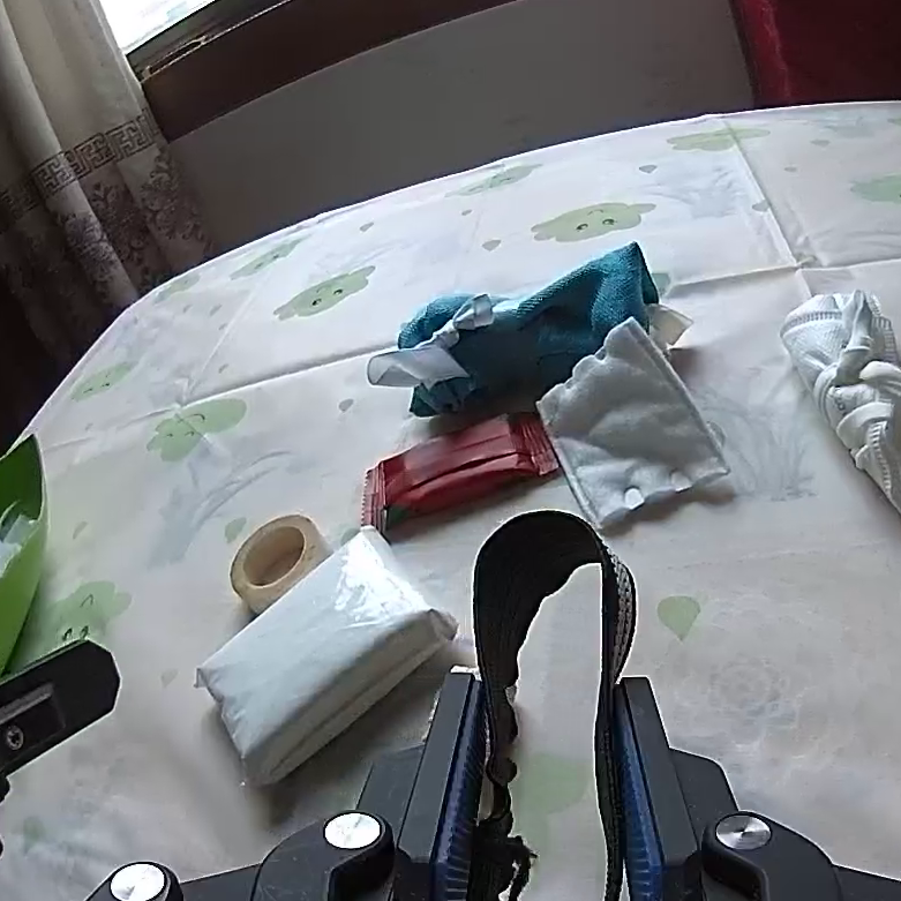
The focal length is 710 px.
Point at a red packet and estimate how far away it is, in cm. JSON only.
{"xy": [466, 465], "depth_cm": 23.8}
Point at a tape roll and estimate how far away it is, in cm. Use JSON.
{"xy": [280, 554], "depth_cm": 24.3}
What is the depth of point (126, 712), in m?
0.216
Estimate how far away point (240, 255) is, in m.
0.550
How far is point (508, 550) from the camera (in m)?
0.131
